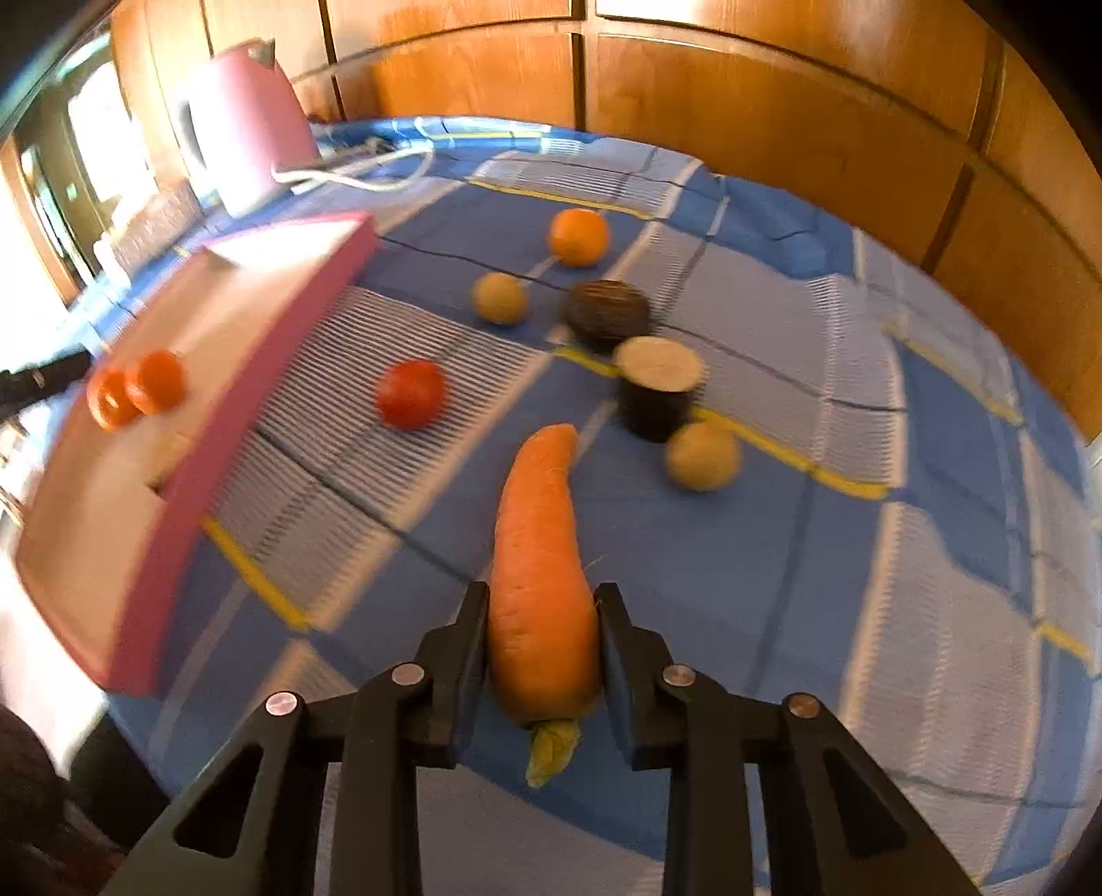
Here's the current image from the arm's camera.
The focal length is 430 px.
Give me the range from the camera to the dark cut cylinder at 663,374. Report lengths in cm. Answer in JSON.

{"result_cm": 15.0}

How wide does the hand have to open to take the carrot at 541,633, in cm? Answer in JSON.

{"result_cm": 2.7}

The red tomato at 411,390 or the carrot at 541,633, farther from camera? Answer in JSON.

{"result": "red tomato"}

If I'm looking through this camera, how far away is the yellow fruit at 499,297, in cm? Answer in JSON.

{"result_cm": 19.1}

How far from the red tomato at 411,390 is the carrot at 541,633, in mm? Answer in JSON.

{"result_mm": 104}

